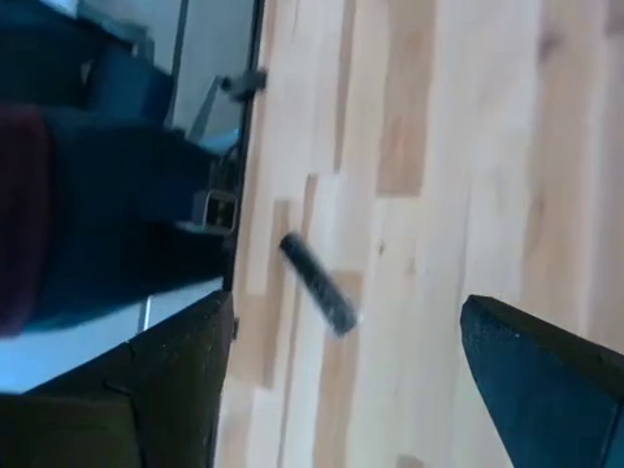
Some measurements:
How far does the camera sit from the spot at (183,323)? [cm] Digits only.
8.3

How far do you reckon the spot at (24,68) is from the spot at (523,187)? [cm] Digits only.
153.9

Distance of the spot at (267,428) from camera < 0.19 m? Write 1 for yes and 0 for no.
0

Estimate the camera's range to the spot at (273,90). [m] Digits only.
0.509

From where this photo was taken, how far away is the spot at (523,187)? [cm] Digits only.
33.0

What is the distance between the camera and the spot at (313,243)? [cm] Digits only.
44.6

